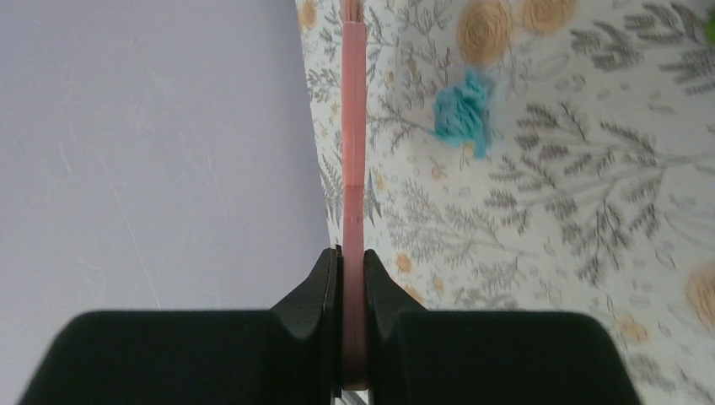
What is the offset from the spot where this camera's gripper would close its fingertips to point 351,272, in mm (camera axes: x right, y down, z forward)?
(0, 3, -29)

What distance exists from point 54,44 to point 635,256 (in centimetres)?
47.9

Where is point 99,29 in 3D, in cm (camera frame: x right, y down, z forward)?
(-25.1, -17.1, 34.6)

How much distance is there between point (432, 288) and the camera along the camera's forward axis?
0.32 metres

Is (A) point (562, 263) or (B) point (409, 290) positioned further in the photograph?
(B) point (409, 290)

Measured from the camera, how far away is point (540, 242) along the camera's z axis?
22.1 centimetres

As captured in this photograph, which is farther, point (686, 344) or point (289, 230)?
point (289, 230)

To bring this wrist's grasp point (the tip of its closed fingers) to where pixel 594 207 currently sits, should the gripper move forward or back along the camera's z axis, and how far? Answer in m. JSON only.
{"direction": "forward", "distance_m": 0.040}

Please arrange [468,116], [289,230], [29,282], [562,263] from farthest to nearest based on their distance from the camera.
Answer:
[289,230], [29,282], [468,116], [562,263]

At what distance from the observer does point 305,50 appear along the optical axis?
1.313 ft

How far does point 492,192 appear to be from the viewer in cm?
24.1

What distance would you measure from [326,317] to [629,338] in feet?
0.64

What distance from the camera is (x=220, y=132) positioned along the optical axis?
0.43 meters

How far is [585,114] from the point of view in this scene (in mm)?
181

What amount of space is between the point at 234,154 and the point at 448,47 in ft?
0.96

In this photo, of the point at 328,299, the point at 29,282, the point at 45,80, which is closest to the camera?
the point at 328,299

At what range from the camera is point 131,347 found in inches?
1.28

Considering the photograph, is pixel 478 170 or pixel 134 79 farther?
pixel 134 79

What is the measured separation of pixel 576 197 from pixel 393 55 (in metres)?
0.17

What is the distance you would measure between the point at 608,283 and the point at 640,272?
1.8 centimetres

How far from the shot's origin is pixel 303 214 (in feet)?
1.66

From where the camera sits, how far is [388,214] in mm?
351

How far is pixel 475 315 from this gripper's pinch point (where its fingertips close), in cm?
11.6

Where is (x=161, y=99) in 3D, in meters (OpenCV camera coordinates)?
(-0.213, -0.114, 0.387)

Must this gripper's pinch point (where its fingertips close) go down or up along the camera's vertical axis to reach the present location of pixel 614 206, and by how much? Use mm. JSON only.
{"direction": "up", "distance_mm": 19}

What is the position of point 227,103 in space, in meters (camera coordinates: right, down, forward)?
(-0.155, -0.121, 0.423)

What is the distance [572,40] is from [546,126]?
0.144 feet
